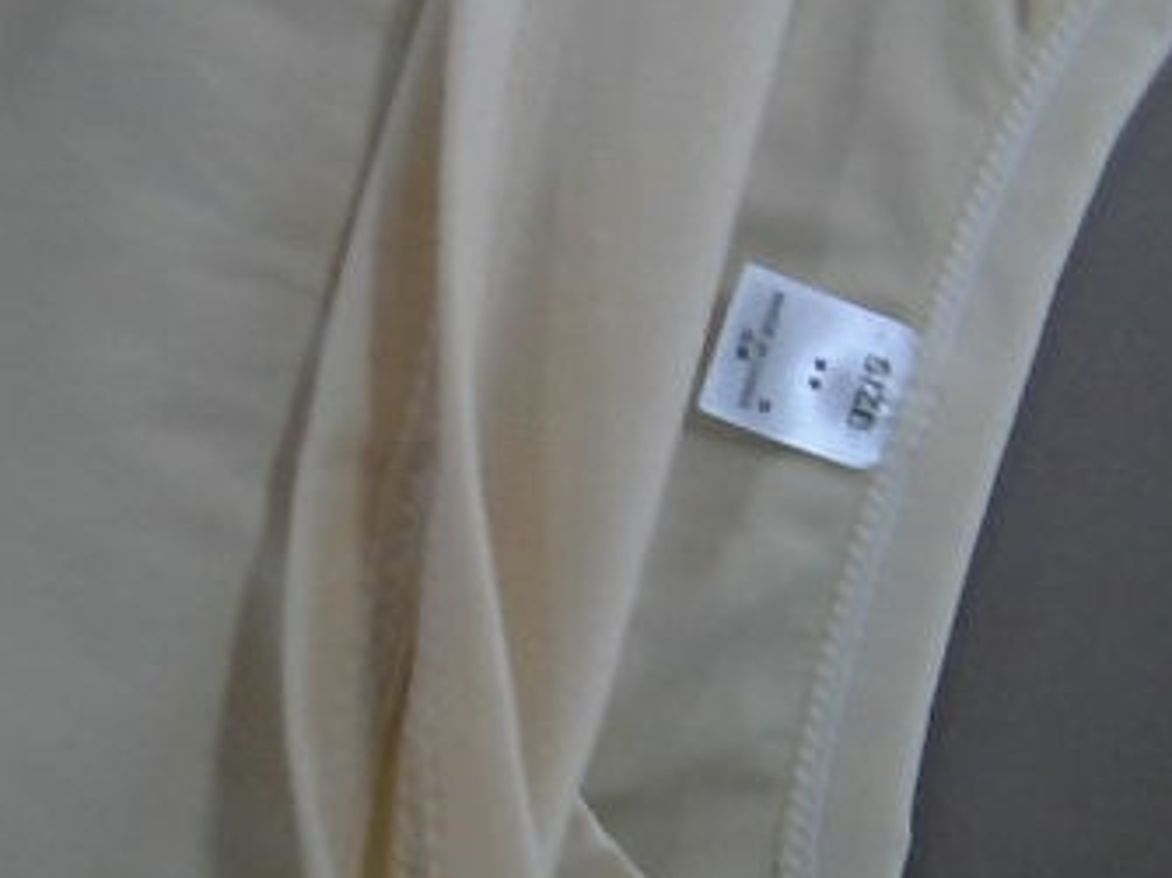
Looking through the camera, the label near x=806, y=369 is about 21.5 centimeters away.
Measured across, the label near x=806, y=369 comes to 2.6 centimeters.
